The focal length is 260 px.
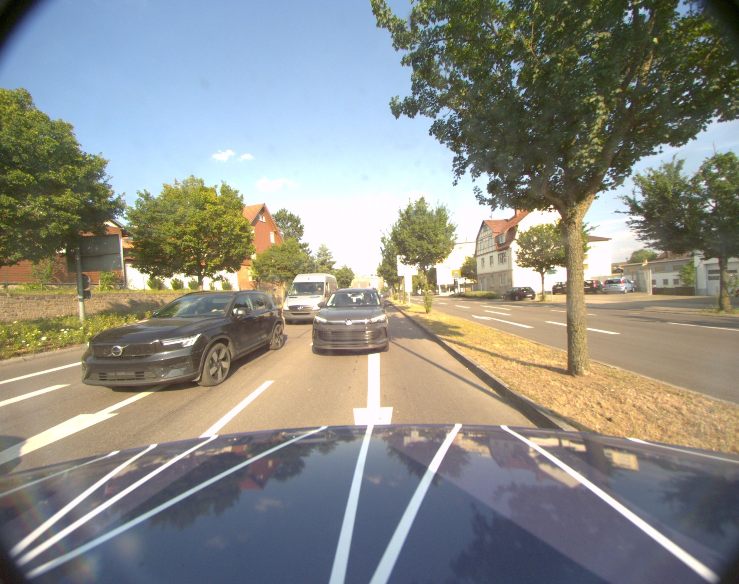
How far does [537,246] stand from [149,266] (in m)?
28.3

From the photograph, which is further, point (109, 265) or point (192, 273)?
point (192, 273)

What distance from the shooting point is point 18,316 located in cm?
1415

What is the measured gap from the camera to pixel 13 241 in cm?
835

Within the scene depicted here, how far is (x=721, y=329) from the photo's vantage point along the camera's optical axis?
8.59 metres

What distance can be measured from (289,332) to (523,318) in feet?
37.3

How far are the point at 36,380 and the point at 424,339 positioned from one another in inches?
367

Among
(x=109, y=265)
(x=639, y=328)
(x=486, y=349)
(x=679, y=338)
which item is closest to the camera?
(x=486, y=349)

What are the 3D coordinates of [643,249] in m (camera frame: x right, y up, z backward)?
(15.25, 2.54, -14.50)

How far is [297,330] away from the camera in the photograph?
11663 mm

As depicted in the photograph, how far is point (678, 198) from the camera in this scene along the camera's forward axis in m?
12.2

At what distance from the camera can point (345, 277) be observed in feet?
165

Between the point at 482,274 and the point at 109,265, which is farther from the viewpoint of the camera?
the point at 482,274

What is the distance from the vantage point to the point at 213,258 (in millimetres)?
18350

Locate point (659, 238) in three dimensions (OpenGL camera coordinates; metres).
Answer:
(14.86, 2.92, -13.37)

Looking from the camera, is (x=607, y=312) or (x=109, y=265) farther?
(x=607, y=312)

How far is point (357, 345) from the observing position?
5.51 metres

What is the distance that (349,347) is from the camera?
5607mm

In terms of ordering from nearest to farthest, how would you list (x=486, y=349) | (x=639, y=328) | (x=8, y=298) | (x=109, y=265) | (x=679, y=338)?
(x=486, y=349) → (x=679, y=338) → (x=639, y=328) → (x=109, y=265) → (x=8, y=298)

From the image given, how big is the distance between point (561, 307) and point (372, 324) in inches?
747

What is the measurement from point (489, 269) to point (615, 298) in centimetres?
1813

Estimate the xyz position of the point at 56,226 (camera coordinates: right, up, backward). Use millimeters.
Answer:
(-11182, 2431, -9240)

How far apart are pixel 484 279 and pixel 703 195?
31.3 metres
